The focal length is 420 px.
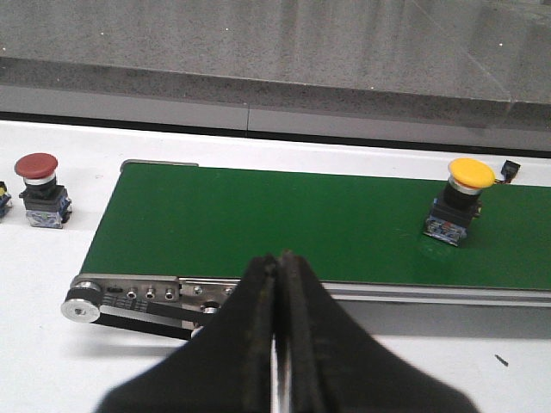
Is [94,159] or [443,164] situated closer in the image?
[94,159]

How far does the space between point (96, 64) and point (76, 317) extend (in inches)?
14.28

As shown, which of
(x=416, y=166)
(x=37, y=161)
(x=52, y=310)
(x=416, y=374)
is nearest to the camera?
(x=416, y=374)

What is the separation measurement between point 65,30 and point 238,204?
0.434 m

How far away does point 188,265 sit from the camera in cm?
34.5

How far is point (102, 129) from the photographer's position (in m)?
0.610

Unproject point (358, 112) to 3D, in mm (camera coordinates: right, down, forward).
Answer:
(119, -109, 610)

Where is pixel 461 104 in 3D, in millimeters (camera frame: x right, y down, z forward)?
(263, -118, 605)

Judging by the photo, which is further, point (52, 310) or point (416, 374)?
point (52, 310)

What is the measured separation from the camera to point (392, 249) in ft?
1.258

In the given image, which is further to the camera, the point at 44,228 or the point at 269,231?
the point at 44,228

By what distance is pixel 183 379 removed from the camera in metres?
0.061

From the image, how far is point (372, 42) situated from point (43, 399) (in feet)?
2.242

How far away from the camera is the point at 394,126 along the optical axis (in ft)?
2.100

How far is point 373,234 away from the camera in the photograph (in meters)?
0.396

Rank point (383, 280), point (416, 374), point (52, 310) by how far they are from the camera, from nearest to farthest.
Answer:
point (416, 374) → point (383, 280) → point (52, 310)

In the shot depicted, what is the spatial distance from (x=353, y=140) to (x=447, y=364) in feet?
1.184

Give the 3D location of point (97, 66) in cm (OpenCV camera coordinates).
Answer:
(-23.4, -15.8, 55.7)

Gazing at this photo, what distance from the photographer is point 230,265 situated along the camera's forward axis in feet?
1.148

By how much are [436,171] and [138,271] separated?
1.483ft

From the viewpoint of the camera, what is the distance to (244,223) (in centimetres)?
39.1

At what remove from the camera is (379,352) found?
2.78 inches
